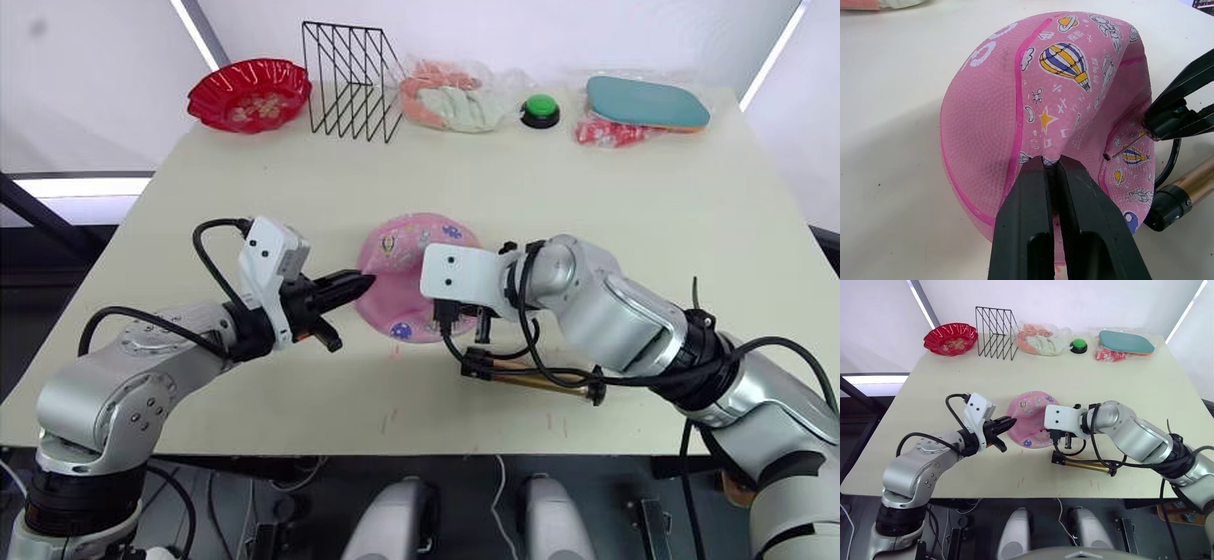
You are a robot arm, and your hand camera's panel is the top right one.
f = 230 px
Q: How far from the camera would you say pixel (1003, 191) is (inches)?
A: Approx. 4.3 inches.
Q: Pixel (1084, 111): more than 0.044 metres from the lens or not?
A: Yes.
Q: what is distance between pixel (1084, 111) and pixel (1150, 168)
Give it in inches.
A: Approx. 4.1 inches.
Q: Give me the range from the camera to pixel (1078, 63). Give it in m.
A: Approx. 0.099 metres.
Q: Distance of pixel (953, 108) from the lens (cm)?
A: Approx. 12.5 centimetres.
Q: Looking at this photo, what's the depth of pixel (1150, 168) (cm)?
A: Approx. 16.8 centimetres.
